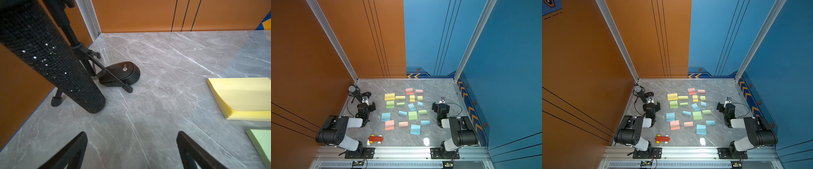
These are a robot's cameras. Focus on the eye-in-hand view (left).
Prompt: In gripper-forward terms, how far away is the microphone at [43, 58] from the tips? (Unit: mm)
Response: 21 millimeters

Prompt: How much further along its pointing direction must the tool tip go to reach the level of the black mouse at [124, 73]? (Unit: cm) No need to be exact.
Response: 13 centimeters

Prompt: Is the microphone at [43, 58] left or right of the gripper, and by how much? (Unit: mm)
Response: 78 millimeters left

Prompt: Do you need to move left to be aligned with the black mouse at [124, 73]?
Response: Yes

